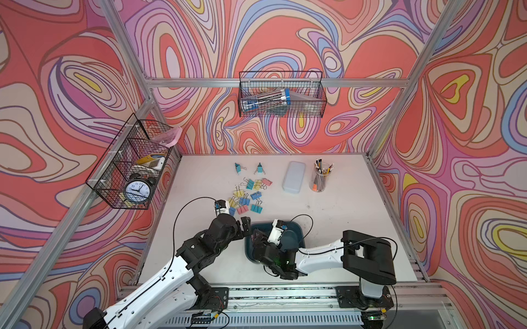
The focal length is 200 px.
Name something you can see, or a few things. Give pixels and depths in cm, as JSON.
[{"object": "yellow white box in basket", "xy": [156, 162], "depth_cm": 75.2}, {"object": "clear pen cup", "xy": [321, 171], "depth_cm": 93.3}, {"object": "black alarm clock", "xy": [137, 190], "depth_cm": 68.6}, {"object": "pink item in basket", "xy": [168, 138], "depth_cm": 78.6}]
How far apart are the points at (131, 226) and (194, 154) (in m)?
0.548
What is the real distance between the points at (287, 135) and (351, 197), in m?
0.488
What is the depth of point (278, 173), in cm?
112.2
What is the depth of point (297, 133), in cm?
115.8
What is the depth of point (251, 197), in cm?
102.4
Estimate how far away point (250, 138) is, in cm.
117.6
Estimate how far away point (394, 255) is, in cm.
49.5
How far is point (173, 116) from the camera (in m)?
1.050
